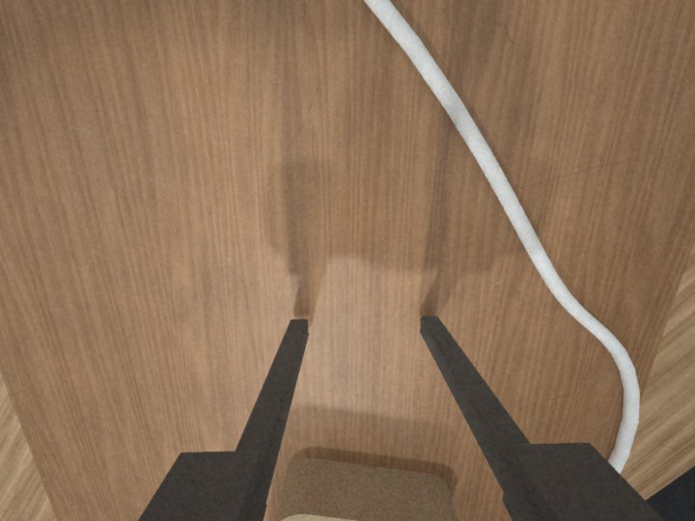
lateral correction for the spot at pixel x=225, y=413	Left.
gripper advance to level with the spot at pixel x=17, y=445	0.011 m.
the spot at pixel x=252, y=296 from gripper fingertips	0.062 m.
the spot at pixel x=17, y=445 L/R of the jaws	Left.
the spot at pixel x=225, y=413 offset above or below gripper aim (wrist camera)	Down by 0.062 m.
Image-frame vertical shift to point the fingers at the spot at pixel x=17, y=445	Down.
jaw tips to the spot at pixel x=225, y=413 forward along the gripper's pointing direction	0.008 m.
